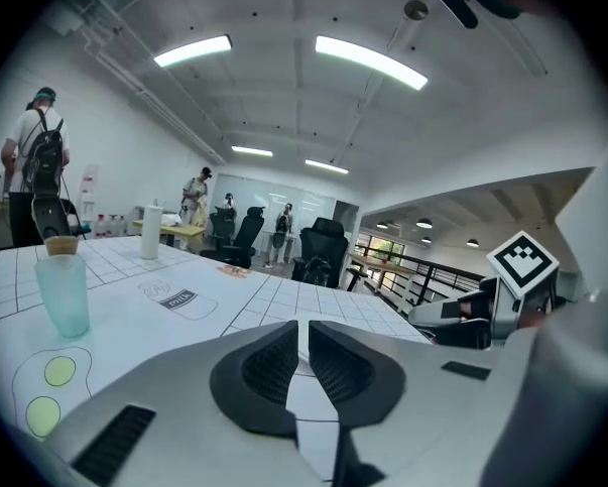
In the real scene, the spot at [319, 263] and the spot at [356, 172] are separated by 4.65 m, point to point.
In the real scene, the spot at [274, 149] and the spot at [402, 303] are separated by 5.67 m, point to point.
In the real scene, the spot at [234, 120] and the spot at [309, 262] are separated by 4.92 m, point to point.
